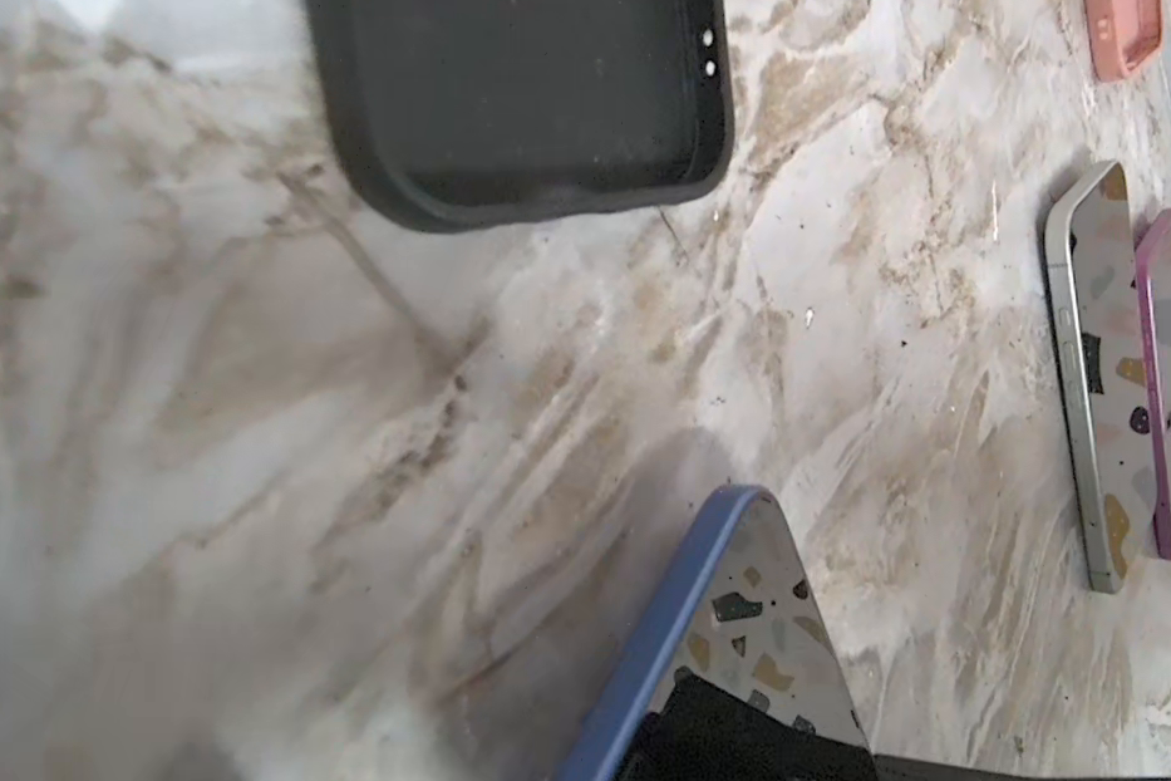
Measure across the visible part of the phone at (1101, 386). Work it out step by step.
Physical size: about 14.8 cm
Endpoints: (1082, 180), (1120, 587)
Apparent size = sqrt((1120 - 1082)^2 + (587 - 180)^2) = 409 px
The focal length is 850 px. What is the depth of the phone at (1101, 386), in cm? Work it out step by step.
Distance from the camera = focal length * physical size / apparent size = 850 * 14.8 / 409 = 30.8 cm
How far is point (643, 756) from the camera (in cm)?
12.4
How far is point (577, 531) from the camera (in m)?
0.137
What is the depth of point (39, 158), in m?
0.086
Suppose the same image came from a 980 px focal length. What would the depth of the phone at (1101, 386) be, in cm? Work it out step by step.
Distance from the camera = focal length * physical size / apparent size = 980 * 14.8 / 409 = 35.5 cm
